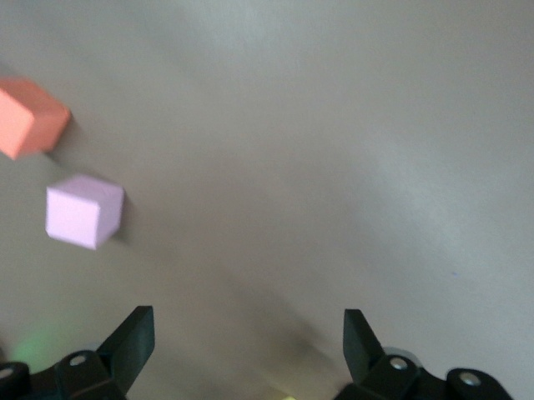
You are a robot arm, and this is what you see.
Prompt: Am I, at my fingertips, closer than 20 cm to the light purple block at x=84, y=204?
Response: no

Prompt: Find the left/right offset of the orange block at x=34, y=118 relative to the tips of the gripper. Answer in cm. No need to be exact.
Response: 24 cm to the left

Prompt: In the gripper's camera frame: up or down to point at the orange block at x=34, y=118?
Response: up

Prompt: The orange block at x=34, y=118 is how far from the camera, in cm? No need to be exact.
Response: 34 cm

